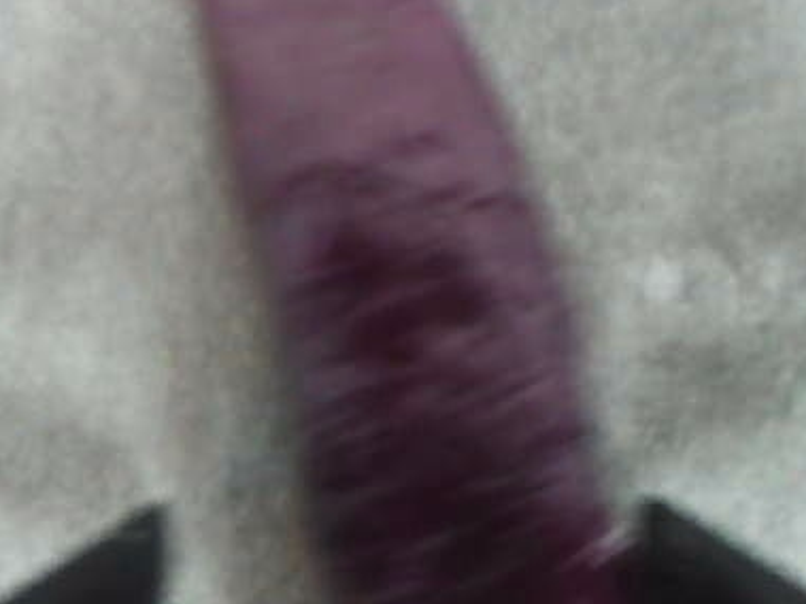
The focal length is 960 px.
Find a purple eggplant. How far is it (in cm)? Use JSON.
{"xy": [477, 556], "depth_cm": 12.6}
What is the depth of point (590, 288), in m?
0.150
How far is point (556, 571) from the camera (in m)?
0.126
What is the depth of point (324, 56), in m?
0.127
